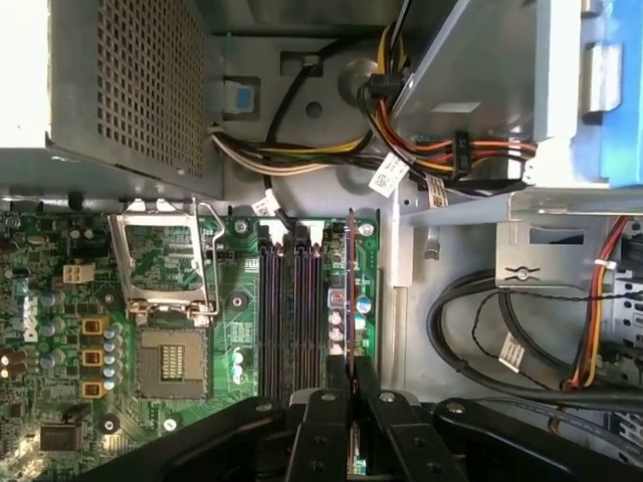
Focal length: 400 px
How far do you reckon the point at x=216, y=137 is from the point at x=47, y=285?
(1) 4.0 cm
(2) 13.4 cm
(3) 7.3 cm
(2) 13.4 cm
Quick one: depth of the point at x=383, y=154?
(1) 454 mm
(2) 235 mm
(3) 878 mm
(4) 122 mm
(2) 235 mm
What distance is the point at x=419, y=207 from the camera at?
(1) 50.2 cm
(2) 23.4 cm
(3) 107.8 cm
(2) 23.4 cm
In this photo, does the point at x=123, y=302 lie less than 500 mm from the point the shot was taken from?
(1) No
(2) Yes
(2) Yes
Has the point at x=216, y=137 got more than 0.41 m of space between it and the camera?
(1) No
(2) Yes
(1) No
